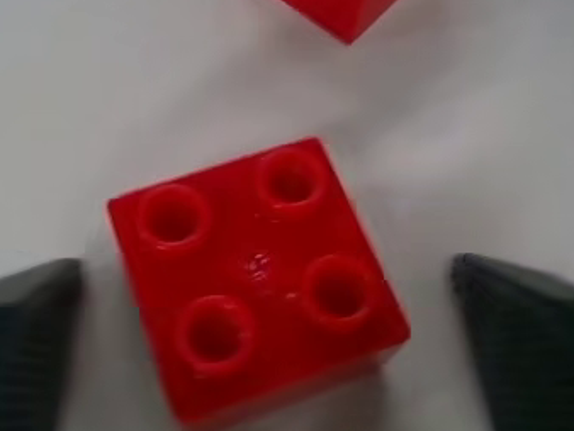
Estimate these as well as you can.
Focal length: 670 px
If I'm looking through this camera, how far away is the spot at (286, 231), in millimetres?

91

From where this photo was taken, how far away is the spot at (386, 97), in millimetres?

125

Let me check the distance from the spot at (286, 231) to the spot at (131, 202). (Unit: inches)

0.8

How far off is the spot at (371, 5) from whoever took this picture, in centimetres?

12.5

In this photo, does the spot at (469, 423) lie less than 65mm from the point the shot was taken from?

No.

